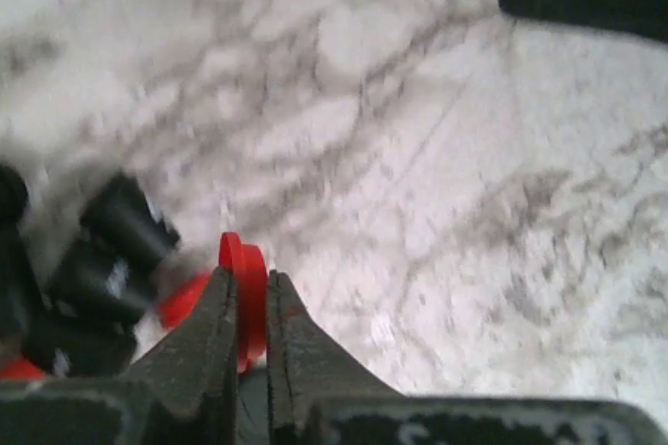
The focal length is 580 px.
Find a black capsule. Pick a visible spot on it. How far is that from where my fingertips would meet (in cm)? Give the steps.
Where the fingertips would meet: at (238, 282), depth ≈ 15.0 cm
Black capsule: at (119, 216), depth ≈ 25.7 cm
Forward = object depth - fingertip depth = 25.7 - 15.0 = 10.7 cm
Right of the fingertips ≈ -5.7 cm
Down from the fingertips ≈ -1.6 cm
Distance = sqrt(forward^2 + right^2 + down^2) = sqrt(10.7^2 + (-5.7)^2 + (-1.6)^2) = 12.2 cm
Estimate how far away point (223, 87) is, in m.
0.319
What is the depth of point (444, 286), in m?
0.318
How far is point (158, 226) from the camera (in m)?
0.263
